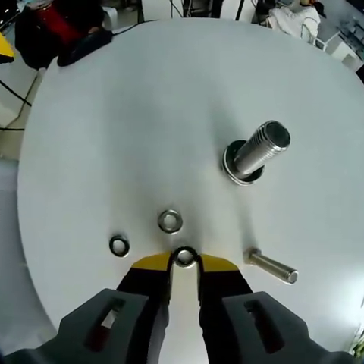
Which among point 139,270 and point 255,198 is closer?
point 139,270

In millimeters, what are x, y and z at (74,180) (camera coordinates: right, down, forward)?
(-105, -2, 133)

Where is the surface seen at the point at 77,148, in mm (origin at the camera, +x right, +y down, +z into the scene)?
(-109, -36, 139)

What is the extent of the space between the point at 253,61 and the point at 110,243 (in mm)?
290

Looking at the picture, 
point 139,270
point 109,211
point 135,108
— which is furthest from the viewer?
point 135,108

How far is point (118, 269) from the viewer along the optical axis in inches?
4.65

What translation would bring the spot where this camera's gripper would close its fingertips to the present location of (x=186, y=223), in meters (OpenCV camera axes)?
(0.003, -0.031, 0.003)

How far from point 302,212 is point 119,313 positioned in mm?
172

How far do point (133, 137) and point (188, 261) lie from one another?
0.120m

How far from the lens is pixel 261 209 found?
130 millimetres

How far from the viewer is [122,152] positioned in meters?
0.138

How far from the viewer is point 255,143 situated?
0.081 metres

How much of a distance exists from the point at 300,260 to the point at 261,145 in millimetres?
136

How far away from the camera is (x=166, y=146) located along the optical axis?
0.458 feet

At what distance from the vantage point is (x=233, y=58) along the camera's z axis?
0.169 metres

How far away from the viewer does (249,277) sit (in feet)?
0.387

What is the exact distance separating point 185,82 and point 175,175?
0.108 m

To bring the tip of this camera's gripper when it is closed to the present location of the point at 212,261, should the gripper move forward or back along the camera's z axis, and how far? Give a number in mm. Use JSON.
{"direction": "back", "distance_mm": 33}

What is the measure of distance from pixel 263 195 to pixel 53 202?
0.208 m

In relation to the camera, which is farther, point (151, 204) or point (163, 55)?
point (163, 55)

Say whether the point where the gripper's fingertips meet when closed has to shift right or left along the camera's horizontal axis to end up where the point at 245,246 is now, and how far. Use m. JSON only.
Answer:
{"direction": "right", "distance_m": 0.054}

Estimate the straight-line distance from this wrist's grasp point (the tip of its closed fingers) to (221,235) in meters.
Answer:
0.037

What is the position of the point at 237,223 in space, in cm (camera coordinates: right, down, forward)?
(4.7, 3.5, 12.8)

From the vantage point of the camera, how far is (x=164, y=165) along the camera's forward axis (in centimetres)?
13.6

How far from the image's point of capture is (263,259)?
9.9 cm

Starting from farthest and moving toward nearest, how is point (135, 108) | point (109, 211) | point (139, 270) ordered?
1. point (135, 108)
2. point (109, 211)
3. point (139, 270)

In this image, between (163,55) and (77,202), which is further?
(163,55)
